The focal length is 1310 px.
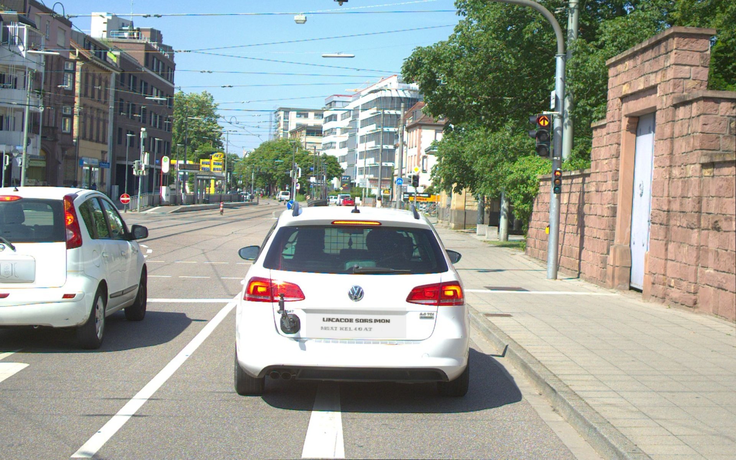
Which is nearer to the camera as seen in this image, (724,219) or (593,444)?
(593,444)

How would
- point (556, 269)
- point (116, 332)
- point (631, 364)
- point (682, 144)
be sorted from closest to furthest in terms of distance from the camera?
point (631, 364)
point (116, 332)
point (682, 144)
point (556, 269)

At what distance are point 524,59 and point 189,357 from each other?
22.8 metres

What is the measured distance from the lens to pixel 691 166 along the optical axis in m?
17.9

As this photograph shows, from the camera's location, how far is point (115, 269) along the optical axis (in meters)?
12.9

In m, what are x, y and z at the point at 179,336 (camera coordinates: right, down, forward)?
(-1.95, 1.16, 13.80)

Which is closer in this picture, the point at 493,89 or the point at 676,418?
the point at 676,418

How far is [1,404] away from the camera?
948cm

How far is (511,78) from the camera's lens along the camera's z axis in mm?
36781

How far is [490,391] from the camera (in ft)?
34.4

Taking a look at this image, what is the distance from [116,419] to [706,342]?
6.76 m

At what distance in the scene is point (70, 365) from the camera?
11.5 meters

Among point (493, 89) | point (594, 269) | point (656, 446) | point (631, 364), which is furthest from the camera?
point (493, 89)

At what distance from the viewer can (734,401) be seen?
9.37 metres

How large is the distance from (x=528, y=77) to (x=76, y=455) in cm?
2972

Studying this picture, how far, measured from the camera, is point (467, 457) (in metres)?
7.79

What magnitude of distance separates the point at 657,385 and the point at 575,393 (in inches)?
30.5

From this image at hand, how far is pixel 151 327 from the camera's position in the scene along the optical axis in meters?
14.6

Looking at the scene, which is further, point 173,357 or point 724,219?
point 724,219

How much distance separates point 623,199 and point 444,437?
14.7 m

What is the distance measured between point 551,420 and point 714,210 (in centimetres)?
834

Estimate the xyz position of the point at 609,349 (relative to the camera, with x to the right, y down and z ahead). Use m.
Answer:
(2.33, 1.18, 12.54)

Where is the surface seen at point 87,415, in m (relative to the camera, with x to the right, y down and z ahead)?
(-1.92, 1.31, 9.08)
